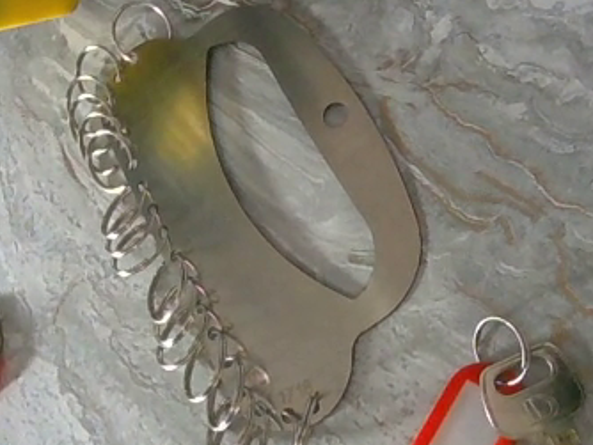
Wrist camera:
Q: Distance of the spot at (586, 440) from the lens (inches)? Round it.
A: ~7 inches
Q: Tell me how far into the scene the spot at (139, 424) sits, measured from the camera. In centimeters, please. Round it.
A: ~23 centimeters
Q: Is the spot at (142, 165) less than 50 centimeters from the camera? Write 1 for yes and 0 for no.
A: 1
